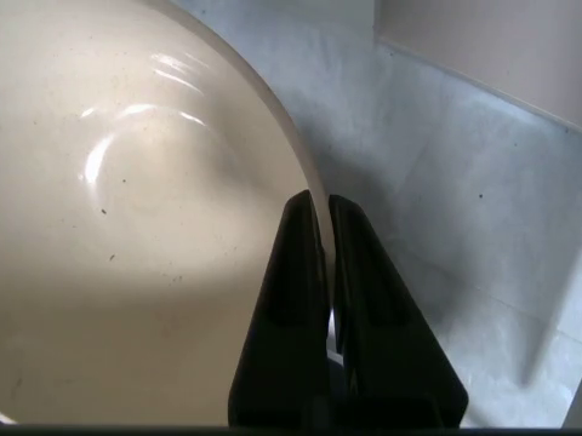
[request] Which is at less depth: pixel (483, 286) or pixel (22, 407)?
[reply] pixel (22, 407)
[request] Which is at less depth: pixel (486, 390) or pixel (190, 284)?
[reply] pixel (190, 284)
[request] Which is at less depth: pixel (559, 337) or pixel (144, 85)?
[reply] pixel (144, 85)
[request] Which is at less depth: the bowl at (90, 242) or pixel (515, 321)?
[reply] the bowl at (90, 242)
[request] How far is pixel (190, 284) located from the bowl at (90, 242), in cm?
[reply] 5.1 cm
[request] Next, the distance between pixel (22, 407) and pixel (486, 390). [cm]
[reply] 69.6 cm
